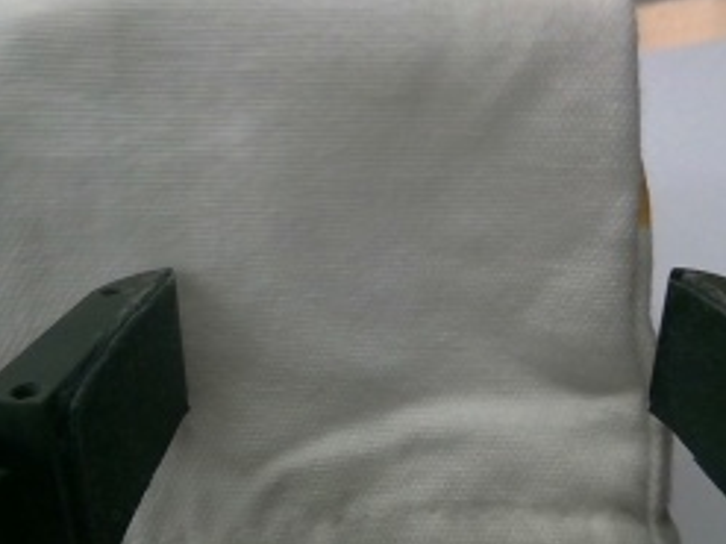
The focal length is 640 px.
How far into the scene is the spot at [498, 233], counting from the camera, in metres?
It's about 0.120 m away.
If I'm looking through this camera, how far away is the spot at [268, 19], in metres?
0.121 m or so.
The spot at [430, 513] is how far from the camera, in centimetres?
Looks like 9.8 cm.
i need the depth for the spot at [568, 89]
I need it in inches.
It's about 4.6 in away.
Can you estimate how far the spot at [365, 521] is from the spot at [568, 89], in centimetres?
About 8.5 cm apart.
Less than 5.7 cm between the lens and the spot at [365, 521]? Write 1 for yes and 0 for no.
0
